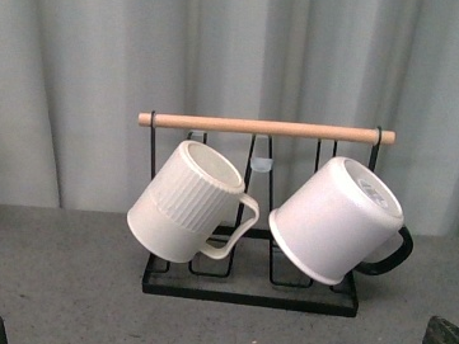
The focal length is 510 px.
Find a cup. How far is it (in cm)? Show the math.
Location: (197, 187)
Edges: (159, 257), (232, 164)
Span in pixels = sqrt((232 - 159)^2 + (257 - 164)^2) = 118 px
Real span ≈ 11.5 cm
Distance = focal length * real span / span in pixels = 510 * 11.5 / 118 = 49.7 cm
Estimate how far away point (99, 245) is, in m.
0.622
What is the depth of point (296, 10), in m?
0.566
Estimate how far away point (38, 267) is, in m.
0.584
